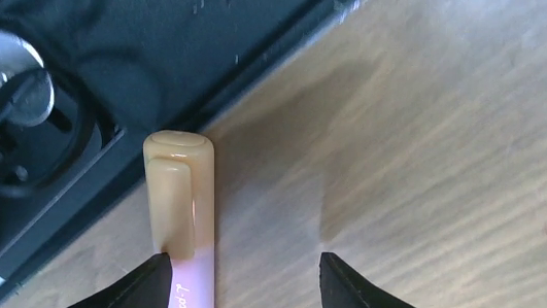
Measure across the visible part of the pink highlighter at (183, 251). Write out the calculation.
Physical span ~ 2.2 cm
Endpoints: (157, 251), (213, 251)
Span in pixels = 213 - 157 = 56 px
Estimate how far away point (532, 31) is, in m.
0.111
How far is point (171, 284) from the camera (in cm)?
16.3
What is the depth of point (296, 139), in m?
0.137
